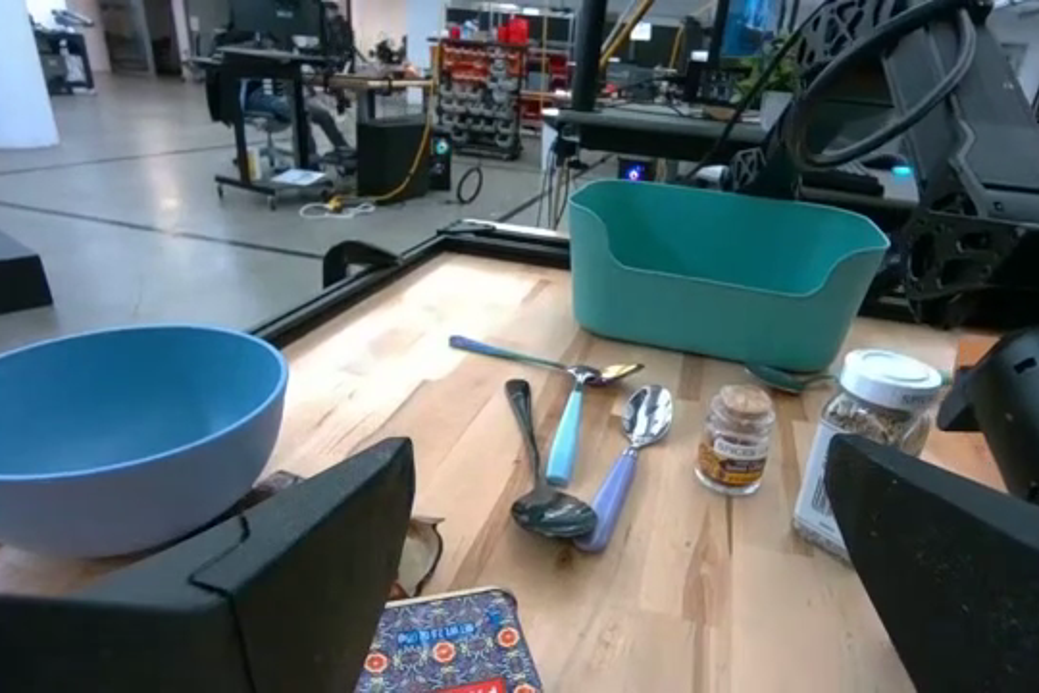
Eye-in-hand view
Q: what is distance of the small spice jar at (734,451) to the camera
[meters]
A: 0.359 m.
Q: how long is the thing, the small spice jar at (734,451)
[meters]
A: 0.064 m.
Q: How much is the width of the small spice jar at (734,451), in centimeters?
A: 3.7 cm.
